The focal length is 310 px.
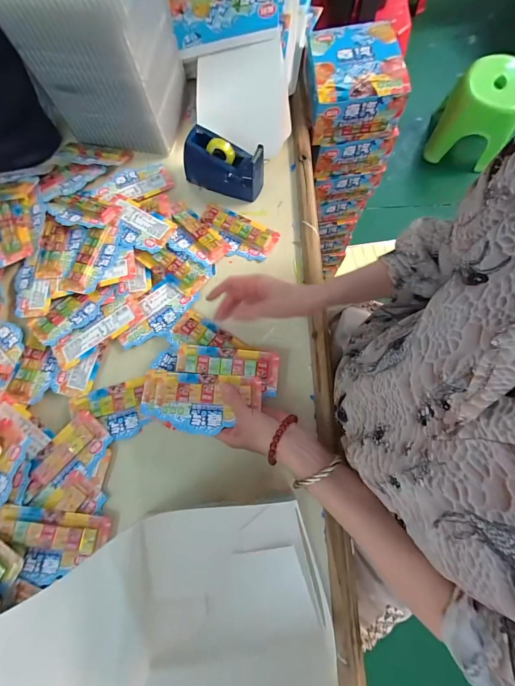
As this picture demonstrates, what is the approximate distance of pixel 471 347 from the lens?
0.23 meters

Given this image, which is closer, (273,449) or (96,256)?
(273,449)

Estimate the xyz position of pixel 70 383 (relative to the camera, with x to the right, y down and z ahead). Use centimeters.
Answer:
(-28.8, 5.9, 45.0)

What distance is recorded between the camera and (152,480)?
0.43 meters

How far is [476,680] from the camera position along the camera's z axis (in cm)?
27.3

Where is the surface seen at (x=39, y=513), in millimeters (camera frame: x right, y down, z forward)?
(-283, 218, 391)

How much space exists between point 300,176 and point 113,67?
33.6cm

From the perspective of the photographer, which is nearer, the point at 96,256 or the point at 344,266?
the point at 96,256

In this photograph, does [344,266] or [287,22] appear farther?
[344,266]

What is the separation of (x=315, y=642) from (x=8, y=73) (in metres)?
0.88

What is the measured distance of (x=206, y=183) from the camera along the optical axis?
0.53 meters

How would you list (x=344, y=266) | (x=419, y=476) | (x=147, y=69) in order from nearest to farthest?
(x=419, y=476)
(x=147, y=69)
(x=344, y=266)

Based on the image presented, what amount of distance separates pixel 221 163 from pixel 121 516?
0.54m

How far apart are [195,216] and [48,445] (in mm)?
428

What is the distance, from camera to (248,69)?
20.64 inches

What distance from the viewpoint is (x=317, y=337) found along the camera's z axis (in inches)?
18.36

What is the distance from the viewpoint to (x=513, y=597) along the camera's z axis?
203 mm

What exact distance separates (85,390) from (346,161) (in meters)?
0.66

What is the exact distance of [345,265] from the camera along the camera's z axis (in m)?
1.23

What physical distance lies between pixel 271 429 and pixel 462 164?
1.48 m

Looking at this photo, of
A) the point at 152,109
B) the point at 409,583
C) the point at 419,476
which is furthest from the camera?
the point at 152,109

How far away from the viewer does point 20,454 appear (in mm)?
387

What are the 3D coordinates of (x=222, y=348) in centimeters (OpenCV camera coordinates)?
(-5.3, 0.5, 45.0)
